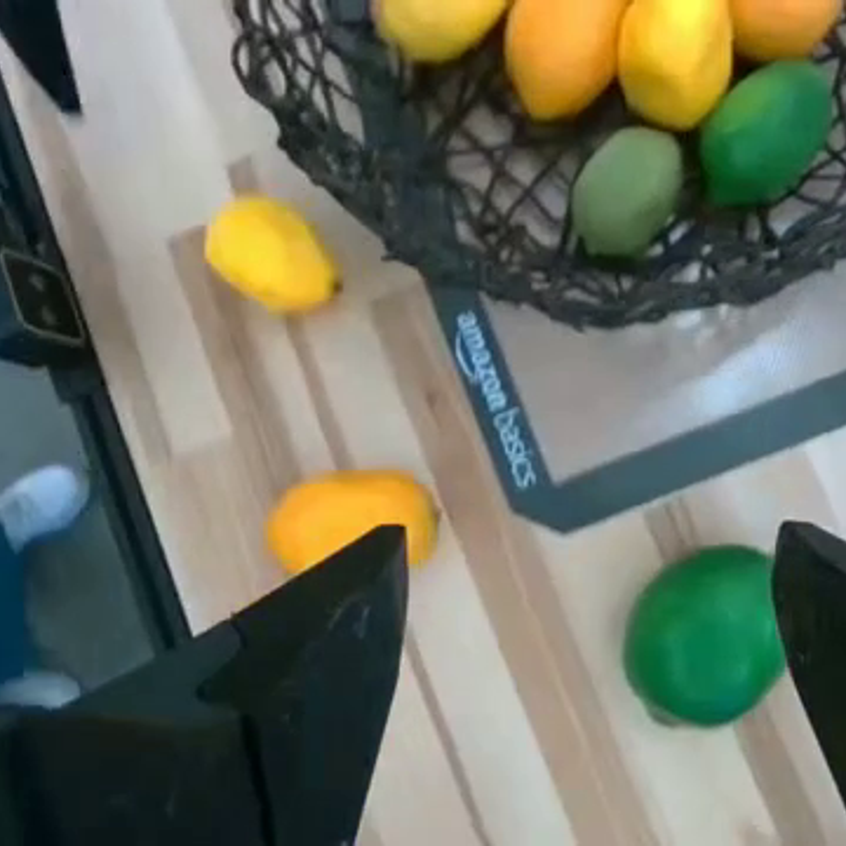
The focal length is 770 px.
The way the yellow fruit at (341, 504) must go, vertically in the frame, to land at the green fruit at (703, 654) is down.
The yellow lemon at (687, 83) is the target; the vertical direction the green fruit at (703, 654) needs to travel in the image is up.
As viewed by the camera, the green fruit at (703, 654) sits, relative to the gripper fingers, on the right.
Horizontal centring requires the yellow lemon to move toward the left.
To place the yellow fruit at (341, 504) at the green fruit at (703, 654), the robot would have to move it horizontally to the right in the image.
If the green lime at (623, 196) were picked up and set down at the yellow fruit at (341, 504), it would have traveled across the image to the left.
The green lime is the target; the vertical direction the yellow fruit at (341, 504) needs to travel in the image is up.
